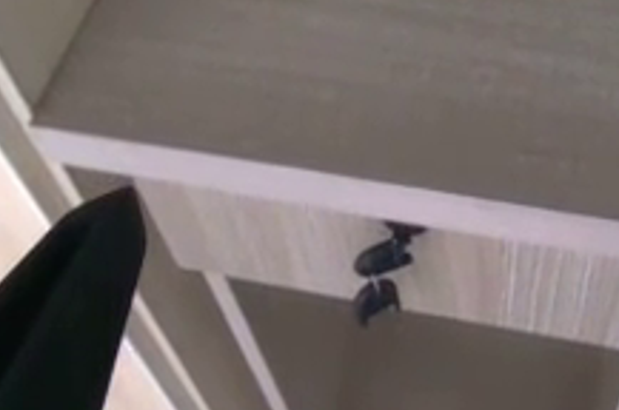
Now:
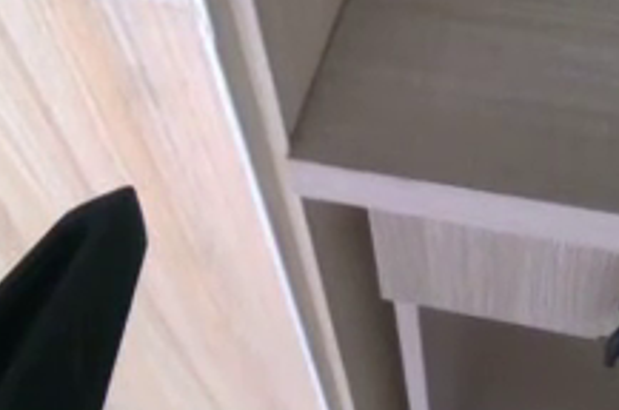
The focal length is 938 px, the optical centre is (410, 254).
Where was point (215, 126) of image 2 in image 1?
out of view
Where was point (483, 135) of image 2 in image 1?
[214, 100]
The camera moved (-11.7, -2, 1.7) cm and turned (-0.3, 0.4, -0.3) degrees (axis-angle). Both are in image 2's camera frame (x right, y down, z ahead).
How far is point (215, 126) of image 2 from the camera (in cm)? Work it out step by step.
Match in image 1: out of view, so can't triangulate
Depth by eye ≈ 35.8 cm
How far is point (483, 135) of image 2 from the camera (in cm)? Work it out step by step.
Match in image 1: (214, 100)
Lens distortion: small
Without the rotation = (214, 100) rotated by (0.3, -0.4, 0.3) degrees = (208, 94)
Shift in x = 208 − 483 = -275 px
Pixels from centre = 208 − 410 = -202 px
Depth = (focal length × move right − pixels from centre × move ahead) / shift = (938 × (-11.7) − (-202) × 1.7) / (-275) = (-10974.6 − (-343.4)) / (-275) = -10631.2 / (-275) = 38.7 cm
